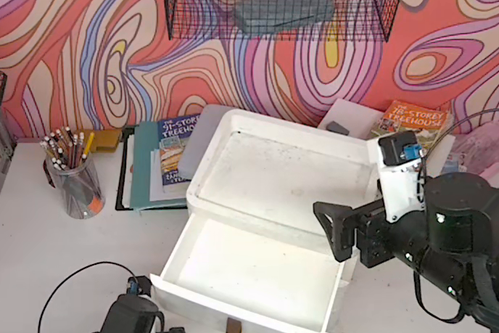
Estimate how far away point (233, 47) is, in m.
1.093
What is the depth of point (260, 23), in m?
0.833
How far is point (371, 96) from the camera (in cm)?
117.0
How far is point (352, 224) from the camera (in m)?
0.572
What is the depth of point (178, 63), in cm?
111.2
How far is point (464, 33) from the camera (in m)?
1.052
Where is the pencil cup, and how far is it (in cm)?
(67, 151), 100.3 cm
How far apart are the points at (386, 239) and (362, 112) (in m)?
0.636
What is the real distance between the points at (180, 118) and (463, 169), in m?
0.624
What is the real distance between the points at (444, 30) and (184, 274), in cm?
70.9
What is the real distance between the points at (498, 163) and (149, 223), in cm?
76.1
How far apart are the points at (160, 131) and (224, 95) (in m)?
0.163
